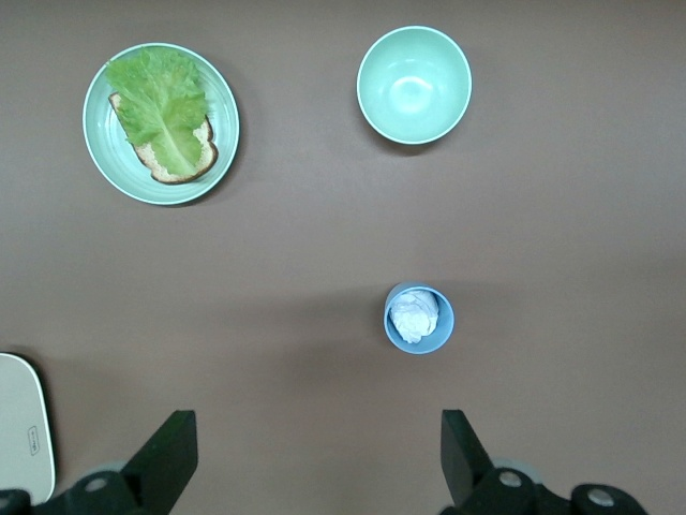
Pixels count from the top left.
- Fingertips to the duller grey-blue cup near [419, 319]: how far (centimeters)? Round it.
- 36 centimetres.
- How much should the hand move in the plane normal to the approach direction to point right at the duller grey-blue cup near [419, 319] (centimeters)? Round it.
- Right by 10 centimetres, then down by 4 centimetres.
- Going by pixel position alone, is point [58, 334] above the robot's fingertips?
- Yes.
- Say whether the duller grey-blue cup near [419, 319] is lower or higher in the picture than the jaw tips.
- Higher.
